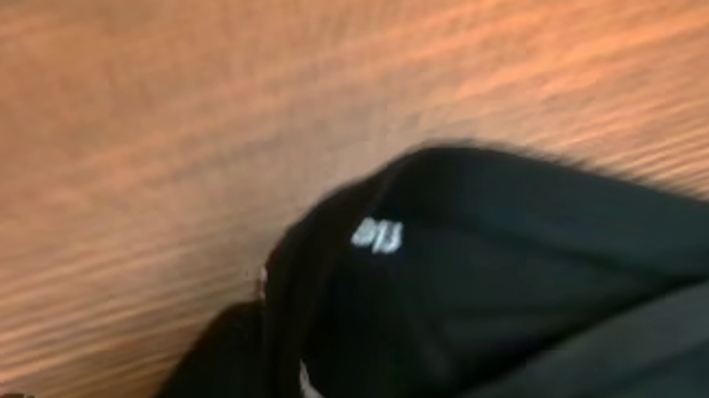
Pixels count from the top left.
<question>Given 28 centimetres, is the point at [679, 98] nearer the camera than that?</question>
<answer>Yes</answer>
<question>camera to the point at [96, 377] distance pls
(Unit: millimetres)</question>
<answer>172 millimetres</answer>
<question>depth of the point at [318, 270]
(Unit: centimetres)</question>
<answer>17 centimetres</answer>
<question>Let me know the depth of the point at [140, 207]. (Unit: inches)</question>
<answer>7 inches</answer>
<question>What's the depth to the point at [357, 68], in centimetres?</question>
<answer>19 centimetres</answer>
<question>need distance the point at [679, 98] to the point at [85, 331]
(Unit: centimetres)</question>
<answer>17 centimetres</answer>
